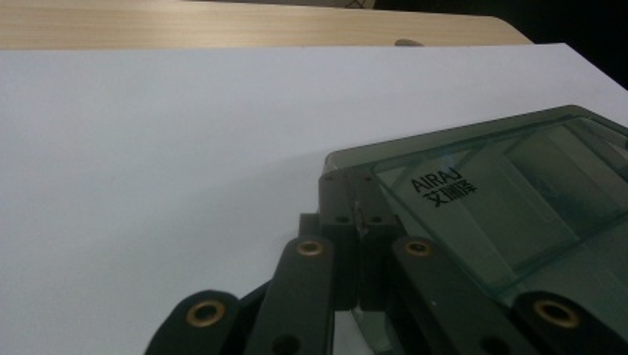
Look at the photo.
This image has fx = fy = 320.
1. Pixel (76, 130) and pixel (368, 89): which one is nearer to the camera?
pixel (76, 130)
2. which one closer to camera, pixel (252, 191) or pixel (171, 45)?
pixel (252, 191)
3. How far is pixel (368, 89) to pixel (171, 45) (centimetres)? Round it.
15
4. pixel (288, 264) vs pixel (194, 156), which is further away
pixel (194, 156)
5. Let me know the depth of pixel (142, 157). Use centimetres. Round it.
15
